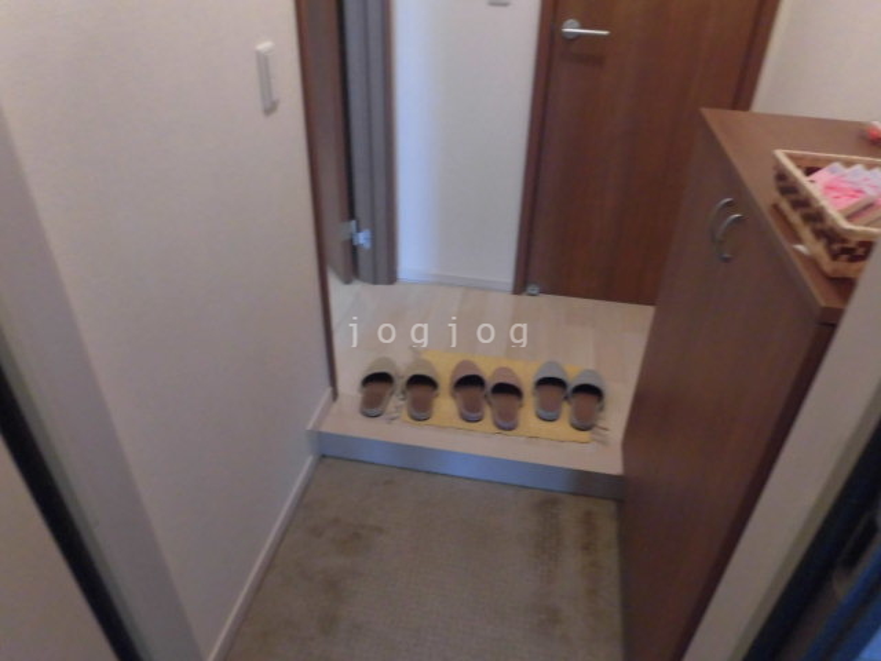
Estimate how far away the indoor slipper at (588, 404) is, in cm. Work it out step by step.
Edges: (586, 369), (586, 431)
True span across the view ~ 19.7 cm
Span in pixels = 431 - 369 = 62 px
Focal length ~ 610 px
Distance from the camera = focal length * true span / span in pixels = 610 * 19.7 / 62 = 193.8 cm
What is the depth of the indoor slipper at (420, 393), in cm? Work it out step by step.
Edges: (424, 358), (415, 421)
True span across the view ~ 20.4 cm
Span in pixels = sqrt((424 - 415)**2 + (421 - 358)**2) = 64 px
Distance from the camera = focal length * true span / span in pixels = 610 * 20.4 / 64 = 194.4 cm
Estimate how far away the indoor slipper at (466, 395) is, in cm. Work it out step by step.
Edges: (468, 359), (468, 422)
True span across the view ~ 20.1 cm
Span in pixels = 422 - 359 = 63 px
Distance from the camera = focal length * true span / span in pixels = 610 * 20.1 / 63 = 194.6 cm
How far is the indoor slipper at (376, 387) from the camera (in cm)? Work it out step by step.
Edges: (390, 358), (364, 416)
True span across the view ~ 20.4 cm
Span in pixels = sqrt((390 - 364)**2 + (416 - 358)**2) = 64 px
Distance from the camera = focal length * true span / span in pixels = 610 * 20.4 / 64 = 194.4 cm
